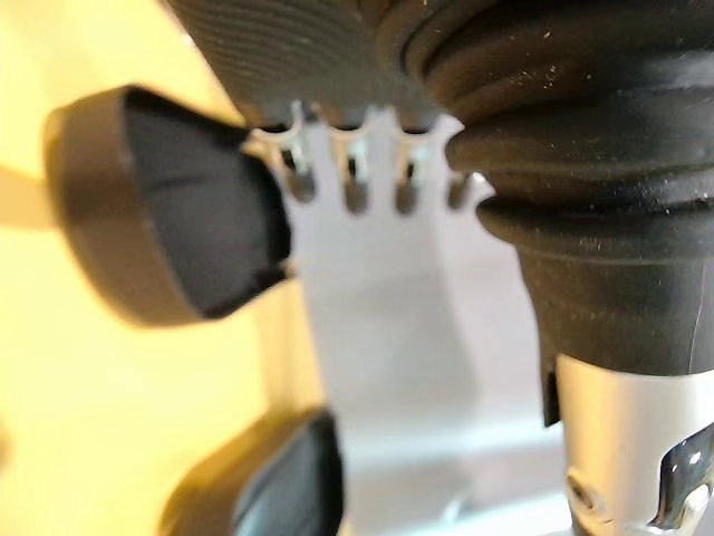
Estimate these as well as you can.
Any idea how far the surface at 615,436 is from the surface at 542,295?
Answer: ~28 mm
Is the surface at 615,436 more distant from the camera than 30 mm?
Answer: Yes
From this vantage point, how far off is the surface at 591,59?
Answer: ~43 mm
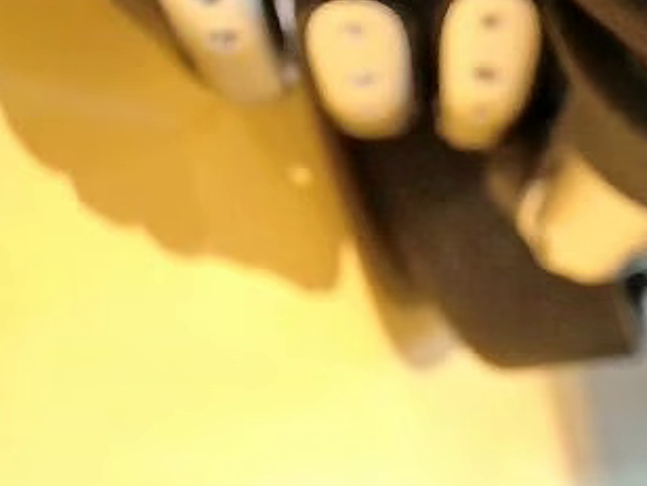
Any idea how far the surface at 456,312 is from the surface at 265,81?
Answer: ~66 mm
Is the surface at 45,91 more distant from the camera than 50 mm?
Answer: Yes
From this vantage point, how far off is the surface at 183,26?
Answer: ~102 mm
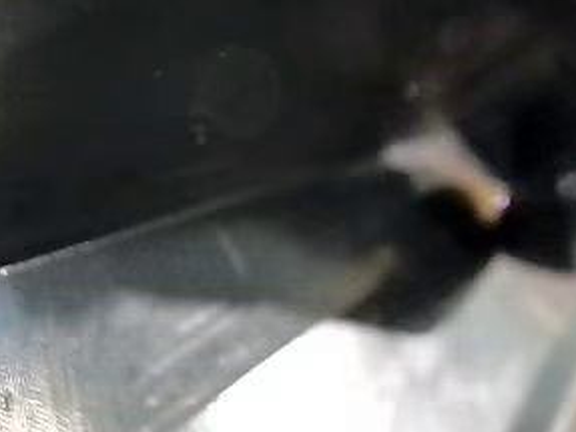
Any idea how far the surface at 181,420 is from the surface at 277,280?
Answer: ~36 mm
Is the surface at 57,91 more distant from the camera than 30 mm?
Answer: Yes
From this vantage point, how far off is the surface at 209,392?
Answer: ~96 mm
